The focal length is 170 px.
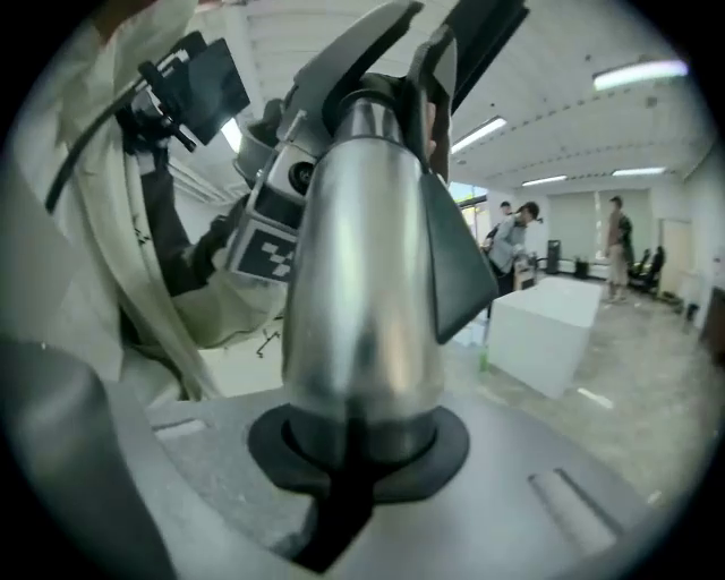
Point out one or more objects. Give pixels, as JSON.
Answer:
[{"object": "wand", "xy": [364, 283]}]

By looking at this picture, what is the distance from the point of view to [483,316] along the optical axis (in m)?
2.096

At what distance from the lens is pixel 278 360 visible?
162.3 cm

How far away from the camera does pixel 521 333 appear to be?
0.924 m
